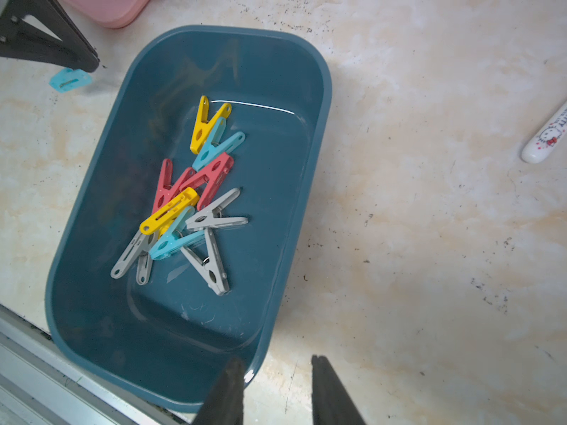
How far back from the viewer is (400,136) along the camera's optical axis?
21.1 centimetres

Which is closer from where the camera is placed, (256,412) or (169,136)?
(256,412)

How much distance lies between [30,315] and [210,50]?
11.74 inches

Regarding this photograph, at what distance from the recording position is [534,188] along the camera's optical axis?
0.18m

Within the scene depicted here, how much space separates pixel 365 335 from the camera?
0.596 ft

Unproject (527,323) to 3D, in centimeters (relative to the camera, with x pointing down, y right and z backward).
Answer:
(7.3, 17.2, -16.7)

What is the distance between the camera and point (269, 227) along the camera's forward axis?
21.2 cm

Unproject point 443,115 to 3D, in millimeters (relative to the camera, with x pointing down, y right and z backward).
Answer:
(-77, 138, -209)

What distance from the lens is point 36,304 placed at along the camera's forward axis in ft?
0.76

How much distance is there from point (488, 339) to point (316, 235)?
140 millimetres

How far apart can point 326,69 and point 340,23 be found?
116 mm

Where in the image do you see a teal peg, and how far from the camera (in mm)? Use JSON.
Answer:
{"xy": [70, 78], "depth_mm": 260}

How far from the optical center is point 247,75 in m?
0.23

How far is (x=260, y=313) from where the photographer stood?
19.7 centimetres

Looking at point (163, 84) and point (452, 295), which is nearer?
point (452, 295)

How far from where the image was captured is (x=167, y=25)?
28.5 centimetres

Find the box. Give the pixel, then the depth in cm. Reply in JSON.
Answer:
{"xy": [237, 73], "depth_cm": 23.4}

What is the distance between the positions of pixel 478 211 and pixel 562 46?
153 millimetres

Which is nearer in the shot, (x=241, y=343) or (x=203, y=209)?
(x=241, y=343)
